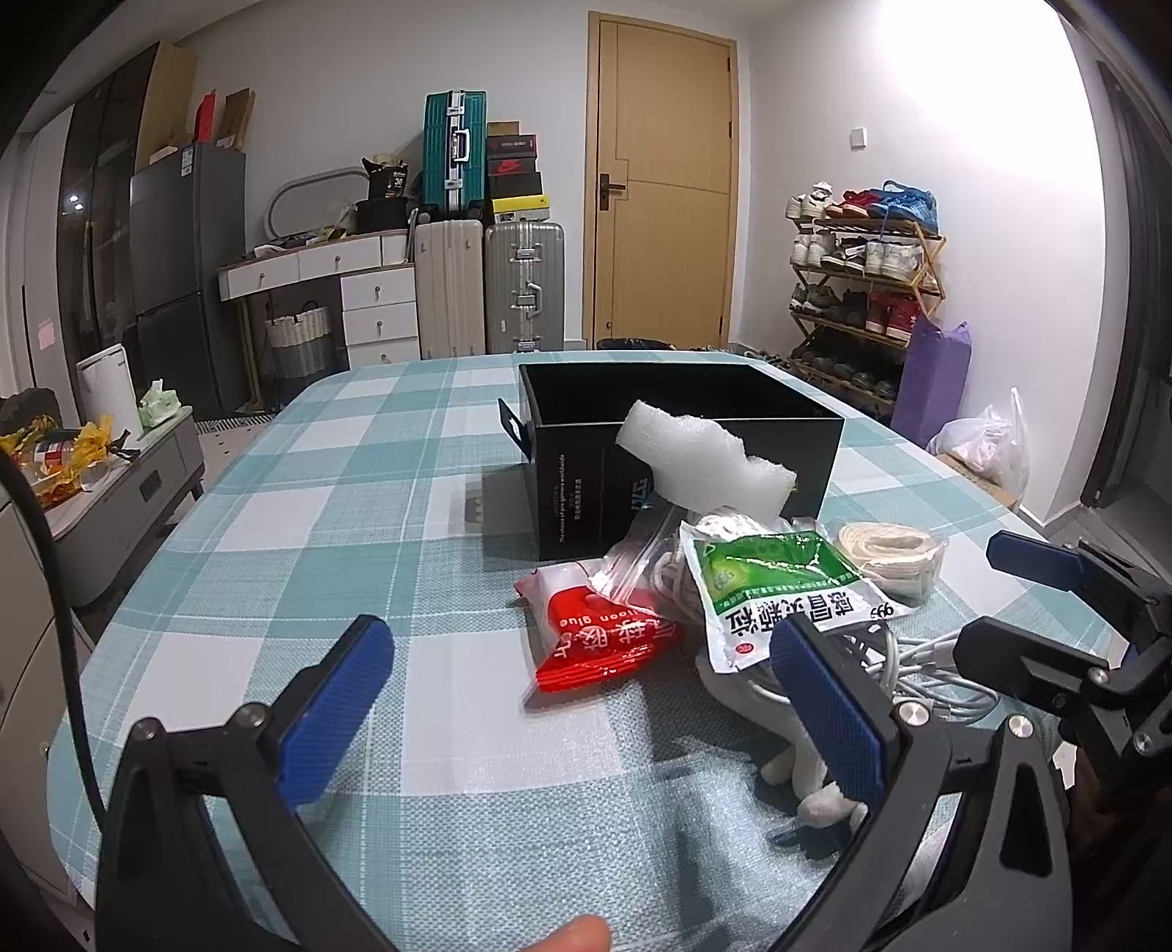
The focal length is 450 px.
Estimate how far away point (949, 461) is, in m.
1.04
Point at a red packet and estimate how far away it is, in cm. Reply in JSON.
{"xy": [595, 639], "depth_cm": 15.5}
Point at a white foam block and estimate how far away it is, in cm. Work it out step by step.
Location: (702, 467)
Opposite edges: (681, 506), (723, 428)
Span in the image = √((723 - 681)² + (506 - 428)²) = 89 px
True span ≈ 4.0 cm
Distance = focal length · true span / span in the image = 450 · 4.0 / 89 = 20.2 cm
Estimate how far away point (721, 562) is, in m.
0.16
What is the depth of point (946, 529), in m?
0.26
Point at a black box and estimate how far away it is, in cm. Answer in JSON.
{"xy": [502, 187], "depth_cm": 166.2}
